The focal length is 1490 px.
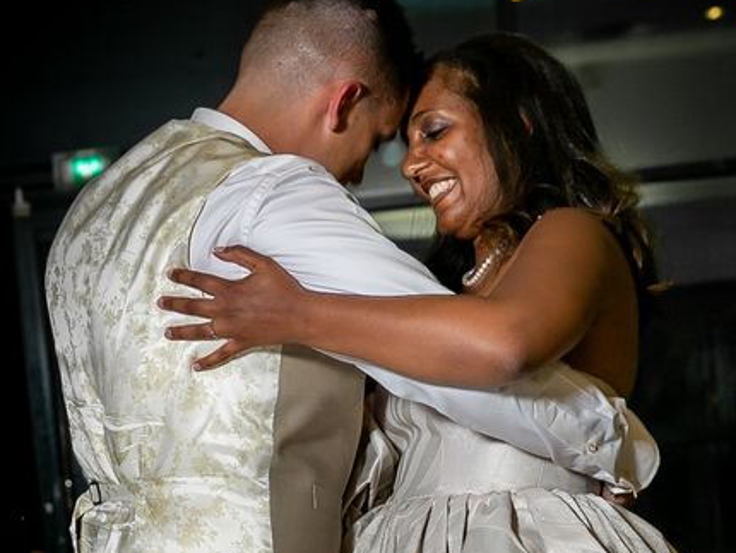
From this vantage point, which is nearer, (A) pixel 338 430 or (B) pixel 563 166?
(A) pixel 338 430

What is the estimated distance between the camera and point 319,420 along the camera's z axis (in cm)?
187

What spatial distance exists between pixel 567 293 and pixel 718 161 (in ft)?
8.91

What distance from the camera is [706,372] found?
4.45 m

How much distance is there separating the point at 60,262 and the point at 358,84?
20.8 inches

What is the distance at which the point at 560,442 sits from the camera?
6.29 ft

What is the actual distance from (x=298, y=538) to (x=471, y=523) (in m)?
0.27

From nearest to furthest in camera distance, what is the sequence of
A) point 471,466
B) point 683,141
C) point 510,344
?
point 510,344 → point 471,466 → point 683,141

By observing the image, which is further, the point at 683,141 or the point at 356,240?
the point at 683,141

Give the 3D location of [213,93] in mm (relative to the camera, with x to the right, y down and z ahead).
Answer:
(-476, -563, 4612)

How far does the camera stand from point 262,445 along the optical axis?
179 cm

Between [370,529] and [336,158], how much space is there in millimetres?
550

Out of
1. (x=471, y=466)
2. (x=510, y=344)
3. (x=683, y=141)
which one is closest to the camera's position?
(x=510, y=344)

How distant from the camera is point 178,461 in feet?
5.90

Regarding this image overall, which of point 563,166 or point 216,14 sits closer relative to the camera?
point 563,166

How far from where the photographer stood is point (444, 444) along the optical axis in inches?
82.5

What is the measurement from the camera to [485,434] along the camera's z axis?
2.02 metres

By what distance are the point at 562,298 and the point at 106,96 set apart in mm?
3035

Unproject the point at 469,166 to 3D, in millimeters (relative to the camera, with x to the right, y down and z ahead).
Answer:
(161, -174, 2356)

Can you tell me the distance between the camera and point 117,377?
186 cm

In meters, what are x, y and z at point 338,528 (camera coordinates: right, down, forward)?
(-0.04, 0.32, 1.93)

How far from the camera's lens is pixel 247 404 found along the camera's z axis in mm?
1797

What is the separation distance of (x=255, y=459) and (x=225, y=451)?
0.12 feet
